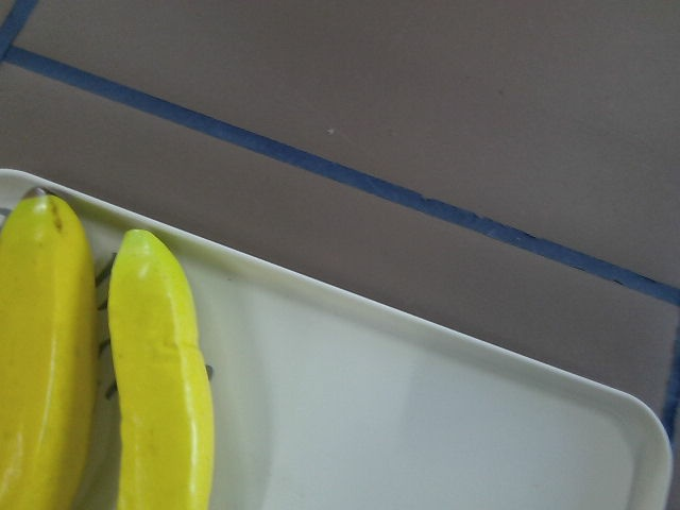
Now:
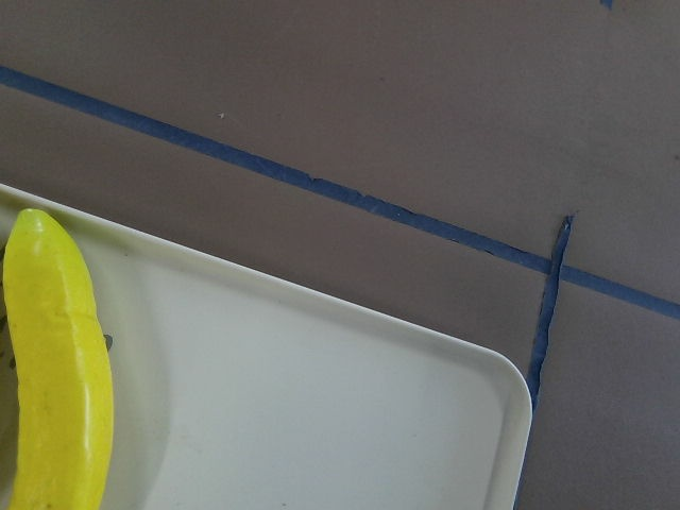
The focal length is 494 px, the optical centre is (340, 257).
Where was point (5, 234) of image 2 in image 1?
[108, 255]
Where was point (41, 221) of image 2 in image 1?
[149, 243]
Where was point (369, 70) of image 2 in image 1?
[483, 81]
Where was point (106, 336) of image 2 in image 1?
[207, 366]
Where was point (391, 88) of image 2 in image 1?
[508, 100]
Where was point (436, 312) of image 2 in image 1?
[559, 349]
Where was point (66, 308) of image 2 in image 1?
[175, 338]
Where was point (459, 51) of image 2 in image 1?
[581, 59]
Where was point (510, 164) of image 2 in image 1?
[640, 183]
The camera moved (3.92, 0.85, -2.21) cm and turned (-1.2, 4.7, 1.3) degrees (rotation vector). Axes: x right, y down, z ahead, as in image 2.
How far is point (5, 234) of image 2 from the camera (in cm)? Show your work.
In image 1: (108, 255)
Lens distortion: small
With the camera's turn undone = (108, 255) rotated by (1.2, -4.7, -1.3) degrees = (56, 250)
Shift in x = 56 - 5 = 51 px
Pixels from centre = 56 - 340 = -284 px
Depth = (focal length * move right - pixels from centre * move ahead) / shift = (494 * 3.92 - (-284) * (-2.21)) / 51 = (1936.48 - 627.64) / 51 = 1308.84 / 51 = 25.7 cm
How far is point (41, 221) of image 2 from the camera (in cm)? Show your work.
In image 1: (149, 243)
Lens distortion: small
With the camera's turn undone = (149, 243) rotated by (1.2, -4.7, -1.3) degrees = (100, 237)
Shift in x = 100 - 41 = 59 px
Pixels from centre = 100 - 340 = -240 px
Depth = (focal length * move right - pixels from centre * move ahead) / shift = (494 * 3.92 - (-240) * (-2.21)) / 59 = (1936.48 - 530.4) / 59 = 1406.08 / 59 = 23.8 cm
